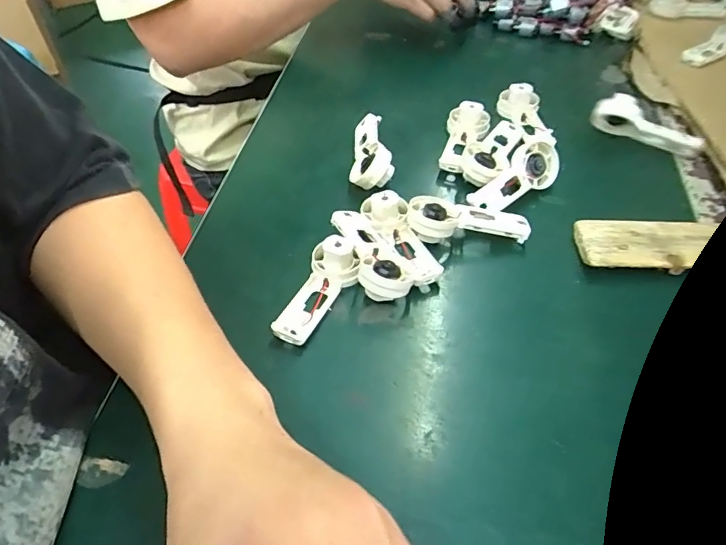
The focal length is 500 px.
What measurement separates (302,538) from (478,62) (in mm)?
605

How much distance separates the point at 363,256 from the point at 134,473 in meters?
0.191

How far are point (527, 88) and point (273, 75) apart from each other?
374mm

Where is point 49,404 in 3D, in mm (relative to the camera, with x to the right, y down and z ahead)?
(-177, 75, 282)

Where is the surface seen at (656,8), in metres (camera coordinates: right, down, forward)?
(0.346, -0.311, 0.590)

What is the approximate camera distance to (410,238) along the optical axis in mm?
385

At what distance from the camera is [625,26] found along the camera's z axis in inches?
21.51

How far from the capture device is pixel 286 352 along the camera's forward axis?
0.331m

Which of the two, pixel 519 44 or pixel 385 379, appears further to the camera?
pixel 519 44

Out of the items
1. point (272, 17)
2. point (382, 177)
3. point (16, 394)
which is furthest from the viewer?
point (272, 17)

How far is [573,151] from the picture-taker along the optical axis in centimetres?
52.1

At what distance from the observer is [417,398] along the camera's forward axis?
12.09 inches

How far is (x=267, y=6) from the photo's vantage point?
1.757 ft

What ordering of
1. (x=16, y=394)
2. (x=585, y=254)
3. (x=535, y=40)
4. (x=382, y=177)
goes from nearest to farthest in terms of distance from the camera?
1. (x=16, y=394)
2. (x=585, y=254)
3. (x=382, y=177)
4. (x=535, y=40)

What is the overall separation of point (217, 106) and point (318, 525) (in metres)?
0.669

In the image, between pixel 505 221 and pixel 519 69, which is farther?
pixel 519 69

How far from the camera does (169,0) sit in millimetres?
523

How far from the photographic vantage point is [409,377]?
12.47 inches

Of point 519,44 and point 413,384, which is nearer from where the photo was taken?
point 413,384

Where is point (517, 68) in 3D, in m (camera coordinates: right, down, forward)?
(0.187, -0.247, 0.607)

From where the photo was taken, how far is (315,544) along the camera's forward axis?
0.490ft

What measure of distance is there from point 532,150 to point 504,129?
0.049m

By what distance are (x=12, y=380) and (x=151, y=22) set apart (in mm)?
435
